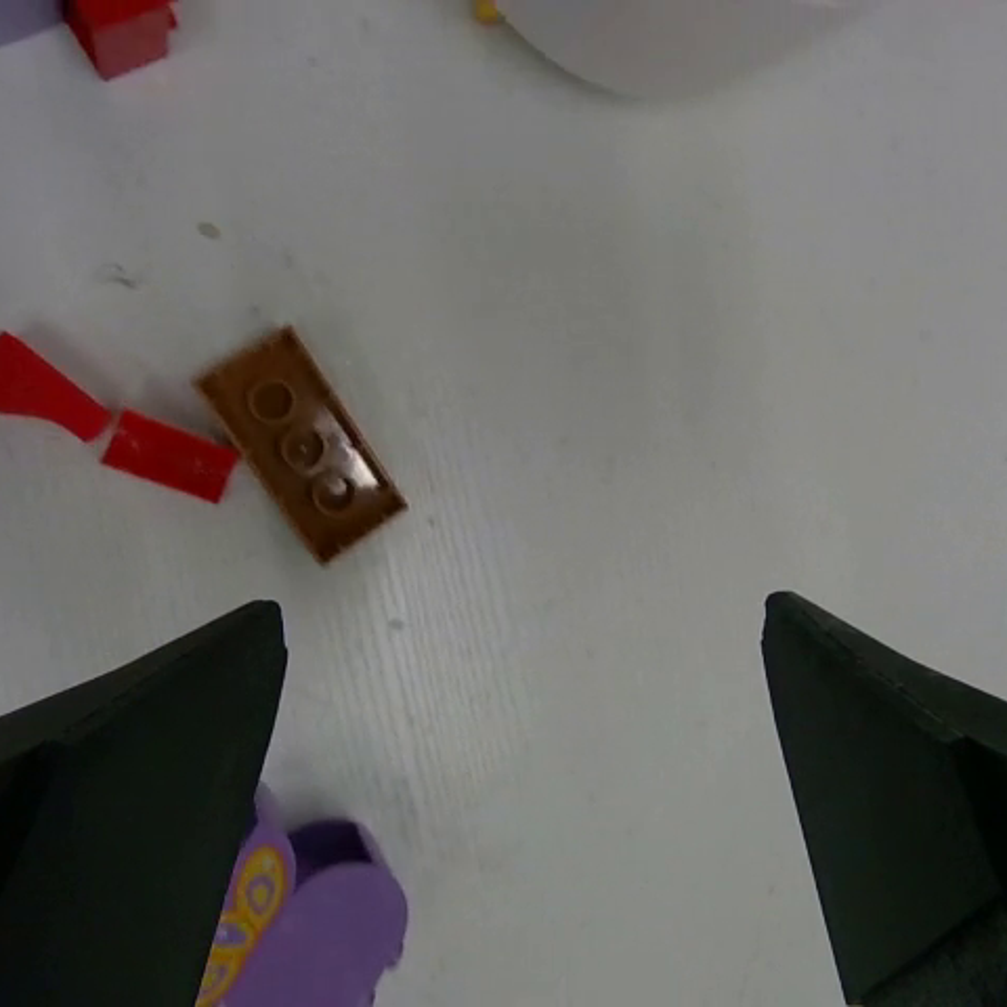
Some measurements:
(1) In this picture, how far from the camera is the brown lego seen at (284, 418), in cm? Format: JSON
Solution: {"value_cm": 23.7}
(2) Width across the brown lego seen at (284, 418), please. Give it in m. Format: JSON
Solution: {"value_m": 0.031}
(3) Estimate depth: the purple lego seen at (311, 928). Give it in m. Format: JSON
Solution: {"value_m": 0.231}
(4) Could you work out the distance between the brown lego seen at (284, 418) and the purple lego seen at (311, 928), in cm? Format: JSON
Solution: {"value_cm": 14.4}
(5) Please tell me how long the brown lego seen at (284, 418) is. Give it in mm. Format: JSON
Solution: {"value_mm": 62}
